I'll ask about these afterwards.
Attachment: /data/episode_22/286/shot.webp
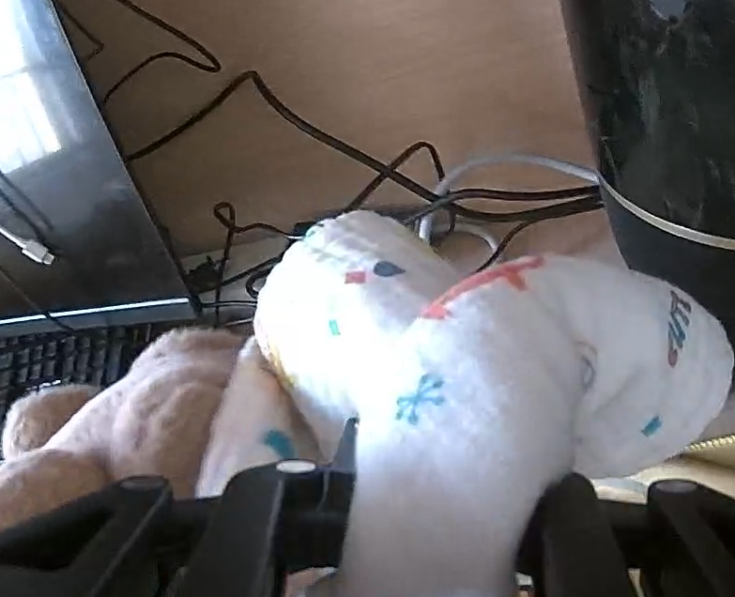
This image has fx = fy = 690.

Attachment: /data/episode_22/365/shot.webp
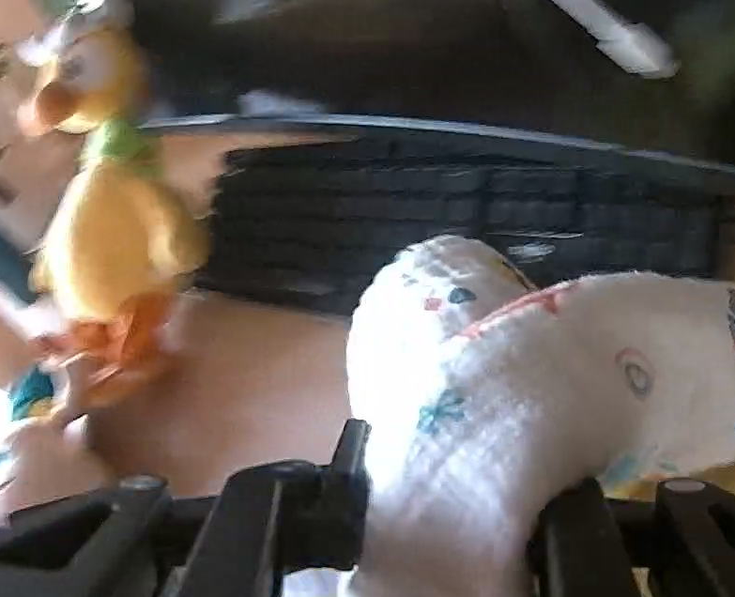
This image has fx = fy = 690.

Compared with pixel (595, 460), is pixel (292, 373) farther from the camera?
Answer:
yep
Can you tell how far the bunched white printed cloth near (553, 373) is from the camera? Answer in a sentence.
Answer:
From the lens, the bunched white printed cloth near (553, 373) is about 3.8 inches away.
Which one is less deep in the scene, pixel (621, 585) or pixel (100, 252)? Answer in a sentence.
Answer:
For pixel (621, 585) versus pixel (100, 252), closer to the camera is pixel (621, 585).
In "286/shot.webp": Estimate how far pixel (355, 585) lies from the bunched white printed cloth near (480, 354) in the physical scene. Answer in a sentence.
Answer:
distance from the bunched white printed cloth near (480, 354) to pixel (355, 585) is roughly 1.4 inches
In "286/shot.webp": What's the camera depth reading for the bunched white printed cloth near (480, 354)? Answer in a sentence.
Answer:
Looking through the camera, the bunched white printed cloth near (480, 354) is about 3.9 inches away.
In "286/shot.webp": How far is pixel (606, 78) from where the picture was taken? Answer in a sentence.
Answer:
In camera coordinates, pixel (606, 78) has a depth of 10.4 inches.
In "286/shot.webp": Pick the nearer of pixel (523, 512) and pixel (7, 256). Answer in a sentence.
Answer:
Looking at pixel (523, 512) and pixel (7, 256), what sits nearer the lens is pixel (523, 512).
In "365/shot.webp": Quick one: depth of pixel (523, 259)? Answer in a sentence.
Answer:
Looking through the camera, pixel (523, 259) is about 14.0 inches away.
